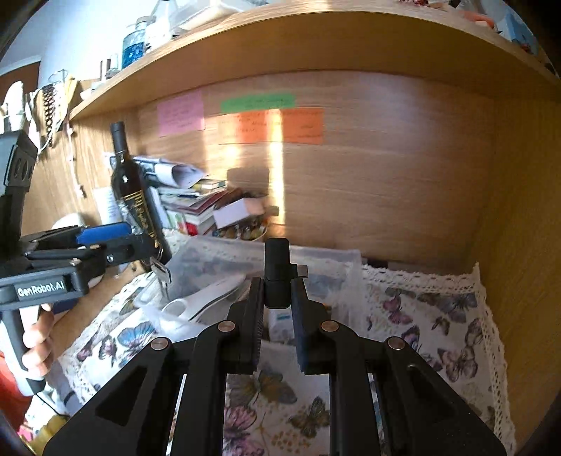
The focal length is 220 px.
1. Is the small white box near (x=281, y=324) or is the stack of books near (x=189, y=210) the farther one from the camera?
the stack of books
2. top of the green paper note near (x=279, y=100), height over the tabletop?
27.6cm
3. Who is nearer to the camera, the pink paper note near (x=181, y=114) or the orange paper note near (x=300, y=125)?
the orange paper note
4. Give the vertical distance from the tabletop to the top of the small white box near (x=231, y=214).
9.6cm
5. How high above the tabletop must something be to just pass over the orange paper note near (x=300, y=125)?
24.3cm
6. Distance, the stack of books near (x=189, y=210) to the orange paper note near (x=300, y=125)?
24.4cm
